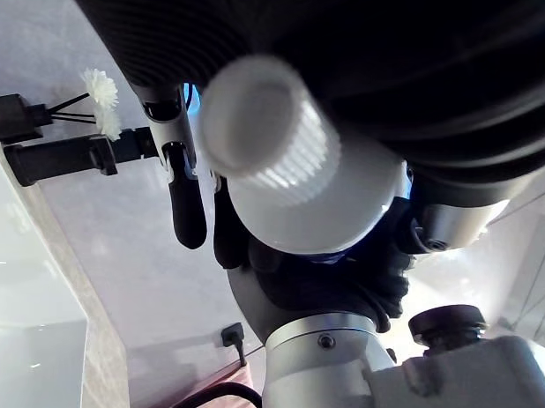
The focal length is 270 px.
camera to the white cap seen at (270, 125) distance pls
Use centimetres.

Approximately 4.6cm

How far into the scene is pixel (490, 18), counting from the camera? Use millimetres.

Approximately 33mm

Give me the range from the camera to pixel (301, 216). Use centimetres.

Approximately 7.9cm

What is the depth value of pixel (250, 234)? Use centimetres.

Approximately 13.1cm

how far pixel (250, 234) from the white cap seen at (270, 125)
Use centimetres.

Approximately 9.0cm

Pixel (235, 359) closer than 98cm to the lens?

Yes

